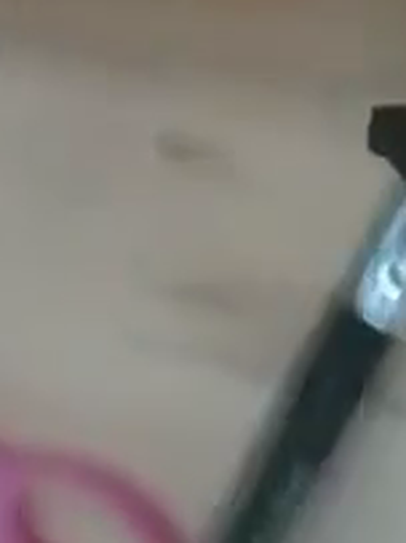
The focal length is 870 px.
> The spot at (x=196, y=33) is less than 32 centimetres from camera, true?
yes
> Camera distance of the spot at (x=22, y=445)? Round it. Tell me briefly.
Somewhere near 19 centimetres.
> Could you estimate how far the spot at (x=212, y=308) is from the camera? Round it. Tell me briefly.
It's about 17 centimetres away.
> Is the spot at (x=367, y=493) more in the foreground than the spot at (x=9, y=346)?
yes
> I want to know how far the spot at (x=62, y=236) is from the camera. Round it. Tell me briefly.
Somewhere near 18 centimetres.
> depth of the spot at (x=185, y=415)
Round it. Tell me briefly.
It's 17 centimetres away.
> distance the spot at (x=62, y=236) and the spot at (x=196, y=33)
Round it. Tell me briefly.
Just about 5 centimetres.
